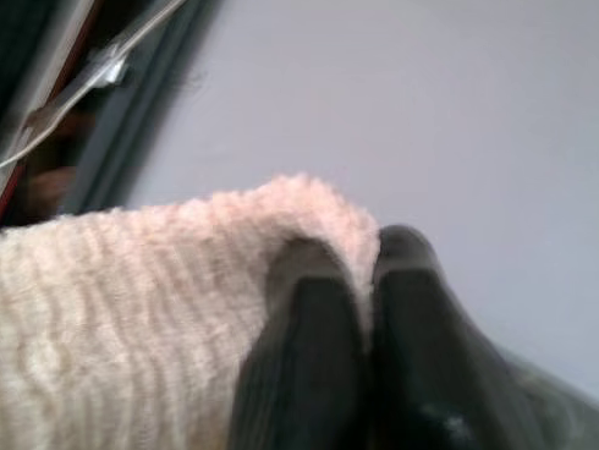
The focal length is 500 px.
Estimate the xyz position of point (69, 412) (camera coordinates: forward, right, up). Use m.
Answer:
(0.074, -0.034, -0.027)

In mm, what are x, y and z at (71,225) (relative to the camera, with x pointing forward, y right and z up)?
(92, -42, 0)

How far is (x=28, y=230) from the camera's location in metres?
0.092

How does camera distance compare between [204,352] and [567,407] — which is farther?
[567,407]

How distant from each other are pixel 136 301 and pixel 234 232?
20 mm

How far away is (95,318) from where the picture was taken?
3.23 inches

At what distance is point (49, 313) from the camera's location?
0.266 feet

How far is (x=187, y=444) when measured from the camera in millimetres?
80

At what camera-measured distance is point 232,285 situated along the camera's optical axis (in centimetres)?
8.7

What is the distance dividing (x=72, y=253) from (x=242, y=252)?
0.029 metres

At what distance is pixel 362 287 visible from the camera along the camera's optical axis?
72mm

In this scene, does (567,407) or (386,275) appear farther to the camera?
(567,407)

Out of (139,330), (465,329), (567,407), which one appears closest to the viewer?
(465,329)

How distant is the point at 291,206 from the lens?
0.270ft

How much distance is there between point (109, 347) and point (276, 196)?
3.6 cm

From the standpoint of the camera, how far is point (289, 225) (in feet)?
0.267

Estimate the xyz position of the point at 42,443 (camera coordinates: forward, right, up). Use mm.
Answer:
(72, -37, -31)

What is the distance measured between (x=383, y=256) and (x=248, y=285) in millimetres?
25

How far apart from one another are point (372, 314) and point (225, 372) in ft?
0.095

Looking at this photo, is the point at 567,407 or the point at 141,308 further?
the point at 567,407

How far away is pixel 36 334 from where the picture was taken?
79 mm

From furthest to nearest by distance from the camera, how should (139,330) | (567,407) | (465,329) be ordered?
(567,407), (139,330), (465,329)

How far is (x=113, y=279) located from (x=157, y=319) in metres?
0.010
